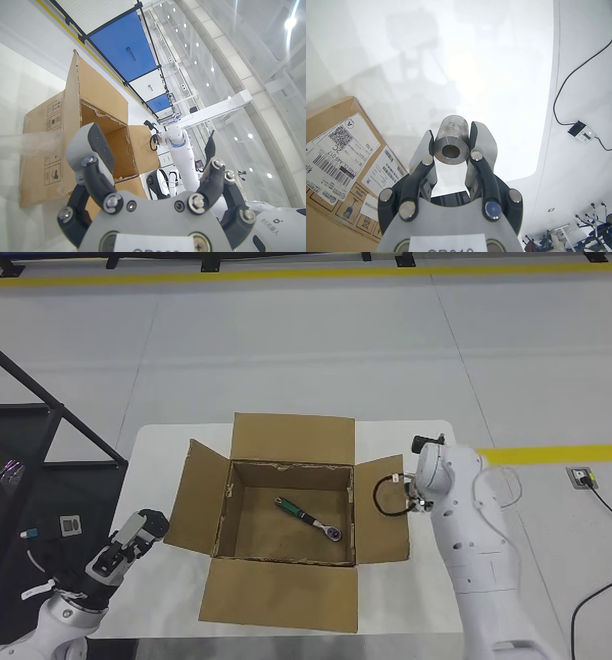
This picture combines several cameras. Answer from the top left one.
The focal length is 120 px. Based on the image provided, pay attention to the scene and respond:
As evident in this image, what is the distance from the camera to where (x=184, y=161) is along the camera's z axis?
1.771ft

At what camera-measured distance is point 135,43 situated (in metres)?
2.24

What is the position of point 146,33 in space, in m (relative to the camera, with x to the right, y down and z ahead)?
(-0.191, -1.799, 2.152)

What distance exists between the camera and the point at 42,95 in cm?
35.9

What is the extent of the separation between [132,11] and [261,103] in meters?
4.98

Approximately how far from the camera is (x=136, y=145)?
508 mm

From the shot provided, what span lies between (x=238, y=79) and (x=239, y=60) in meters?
0.81

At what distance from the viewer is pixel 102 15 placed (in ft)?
5.45

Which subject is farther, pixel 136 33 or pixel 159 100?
pixel 159 100

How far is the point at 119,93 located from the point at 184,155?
41.2 cm

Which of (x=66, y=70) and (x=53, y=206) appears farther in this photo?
(x=66, y=70)

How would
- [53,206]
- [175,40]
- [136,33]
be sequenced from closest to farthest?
1. [53,206]
2. [136,33]
3. [175,40]

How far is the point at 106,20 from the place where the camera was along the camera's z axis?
1.74m

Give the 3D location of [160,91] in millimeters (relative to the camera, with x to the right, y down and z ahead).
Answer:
(179, -1217, 4040)

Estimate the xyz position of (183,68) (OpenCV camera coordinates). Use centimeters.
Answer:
(167.3, -349.1, 685.9)

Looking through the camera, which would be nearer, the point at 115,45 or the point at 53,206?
the point at 53,206

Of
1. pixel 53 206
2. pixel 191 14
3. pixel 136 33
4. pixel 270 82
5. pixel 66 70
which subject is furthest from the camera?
pixel 191 14

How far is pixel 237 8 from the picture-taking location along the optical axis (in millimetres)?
3607

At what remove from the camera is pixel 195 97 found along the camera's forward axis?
678.6 centimetres

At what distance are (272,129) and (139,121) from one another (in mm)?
4662

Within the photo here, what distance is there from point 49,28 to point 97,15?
749 millimetres

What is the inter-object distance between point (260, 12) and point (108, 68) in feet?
15.76

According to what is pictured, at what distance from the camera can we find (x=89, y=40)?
6.308 ft
